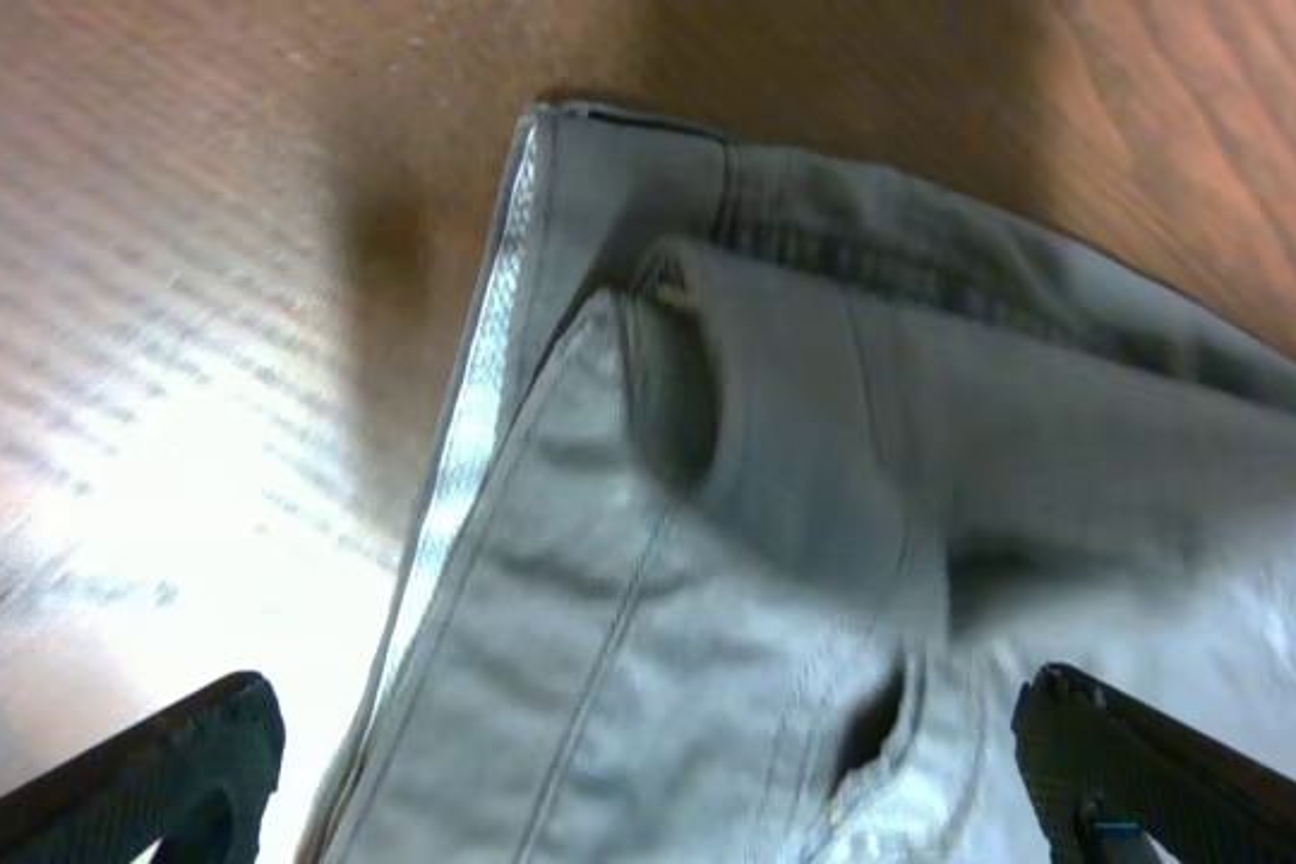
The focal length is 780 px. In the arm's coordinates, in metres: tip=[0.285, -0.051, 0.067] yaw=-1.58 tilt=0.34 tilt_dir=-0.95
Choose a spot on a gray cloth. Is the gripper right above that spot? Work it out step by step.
Gray cloth: pixel (867, 454)
Going straight down, the gripper lands at: (549, 500)
Offset right in the picture ≈ 0.074 m
Offset up in the picture ≈ 0.007 m
Picture right, in the arm's axes = (cos(yaw), sin(yaw)) = (cos(-1.58), sin(-1.58)) = (-0.009, -1.000)
Picture up, in the arm's axes = (-sin(yaw), cos(yaw)) = (1.000, -0.009)
Move = offset right · picture right + offset up · picture up = 0.074 · (-0.009, -1.000) + 0.007 · (1.000, -0.009) = (0.006, -0.074) m
Goal = tip + move = (0.285, -0.051) + (0.006, -0.074) = (0.291, -0.125) m
Length of the move = √(0.006² + (-0.074)²) = 0.074 m
Lined up (within 0.02 m)? 0.074 ≥ 0.02, so no
